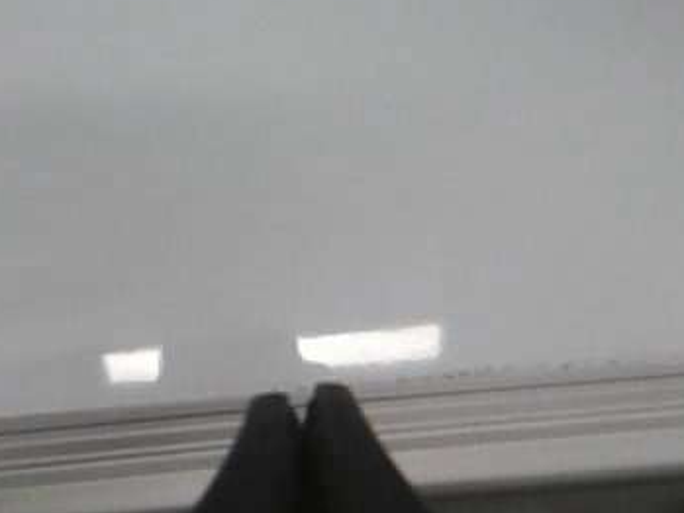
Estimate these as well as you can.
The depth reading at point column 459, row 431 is 18.1 cm.
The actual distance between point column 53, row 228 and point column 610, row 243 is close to 10.9 cm.
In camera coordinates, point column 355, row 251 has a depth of 18.8 cm.
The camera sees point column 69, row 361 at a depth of 17.7 cm.
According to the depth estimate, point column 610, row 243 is 19.3 cm from the camera.
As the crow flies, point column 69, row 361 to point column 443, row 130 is 8.5 cm.
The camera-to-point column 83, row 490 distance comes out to 17.1 cm.
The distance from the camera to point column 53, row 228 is 18.0 cm.
